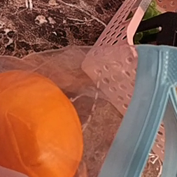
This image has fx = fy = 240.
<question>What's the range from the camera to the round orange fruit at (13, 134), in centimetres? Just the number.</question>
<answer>10.2</answer>
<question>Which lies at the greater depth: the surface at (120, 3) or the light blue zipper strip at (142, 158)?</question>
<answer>surface at (120, 3)</answer>
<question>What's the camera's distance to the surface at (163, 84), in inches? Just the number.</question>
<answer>2.9</answer>
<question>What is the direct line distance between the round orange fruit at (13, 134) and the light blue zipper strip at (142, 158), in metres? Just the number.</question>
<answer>0.059</answer>
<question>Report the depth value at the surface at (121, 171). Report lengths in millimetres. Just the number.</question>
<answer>73</answer>
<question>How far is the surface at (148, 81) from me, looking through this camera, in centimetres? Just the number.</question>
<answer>7.6</answer>
